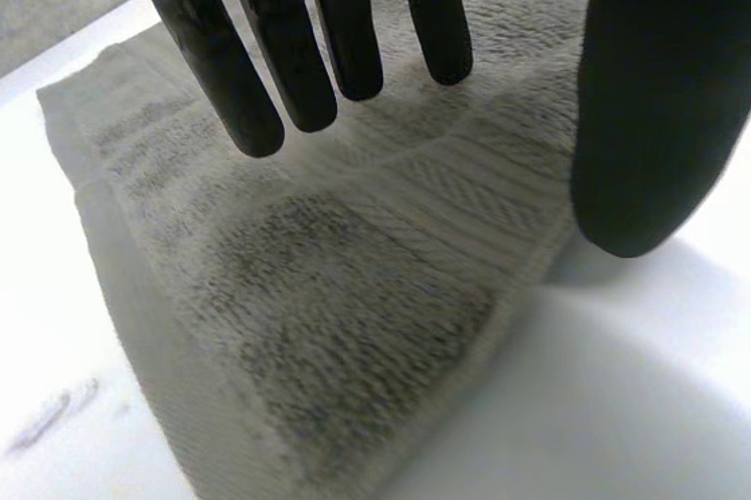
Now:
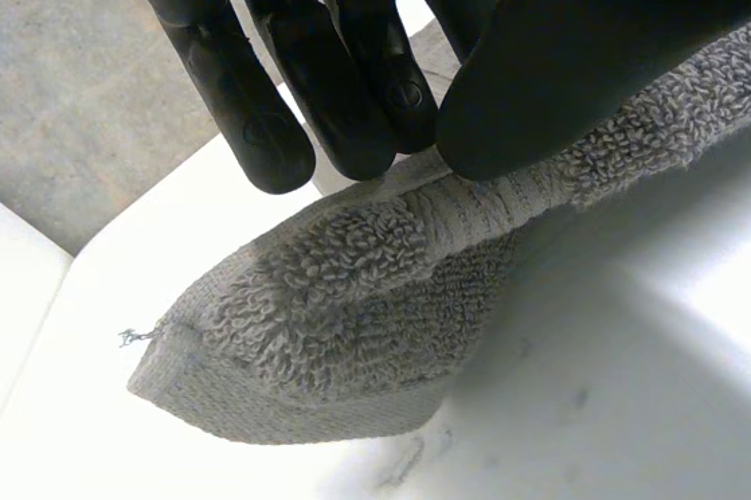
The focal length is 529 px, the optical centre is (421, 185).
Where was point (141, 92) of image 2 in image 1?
out of view
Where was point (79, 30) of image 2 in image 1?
out of view
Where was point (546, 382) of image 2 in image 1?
[194, 327]
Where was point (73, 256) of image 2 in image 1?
out of view
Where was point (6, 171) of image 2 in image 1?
out of view
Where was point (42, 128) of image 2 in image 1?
out of view
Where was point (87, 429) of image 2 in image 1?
out of view
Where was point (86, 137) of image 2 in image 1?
out of view
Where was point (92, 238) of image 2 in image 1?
out of view
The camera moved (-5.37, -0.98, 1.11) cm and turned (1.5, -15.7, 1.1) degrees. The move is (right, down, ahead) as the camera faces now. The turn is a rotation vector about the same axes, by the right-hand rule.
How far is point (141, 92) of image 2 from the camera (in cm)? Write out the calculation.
Match in image 1: out of view, so can't triangulate
Depth by eye ≈ 60.3 cm
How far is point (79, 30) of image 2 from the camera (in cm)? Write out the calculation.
Match in image 1: out of view, so can't triangulate
Depth by eye ≈ 56.2 cm
